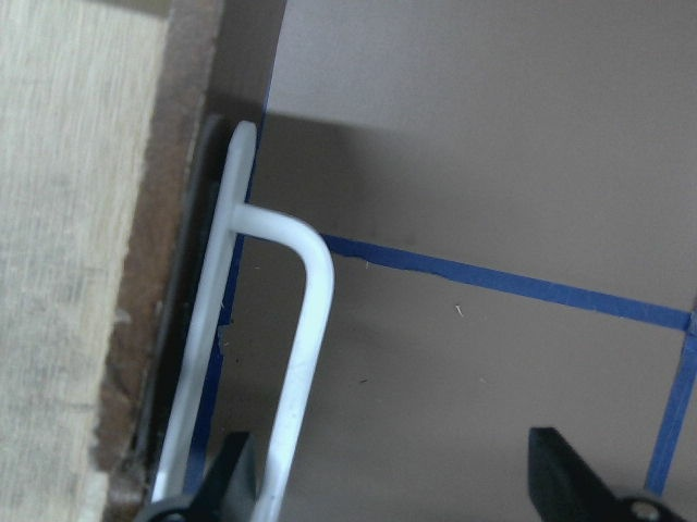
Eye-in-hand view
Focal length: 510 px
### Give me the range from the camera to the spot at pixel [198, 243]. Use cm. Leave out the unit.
12.1

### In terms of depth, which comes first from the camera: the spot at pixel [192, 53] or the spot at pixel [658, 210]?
spot at pixel [192, 53]

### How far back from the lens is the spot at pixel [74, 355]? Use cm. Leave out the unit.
16.7

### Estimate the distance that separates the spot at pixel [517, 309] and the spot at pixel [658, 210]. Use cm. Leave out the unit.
8.2

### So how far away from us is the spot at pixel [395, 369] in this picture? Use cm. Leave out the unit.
26.3

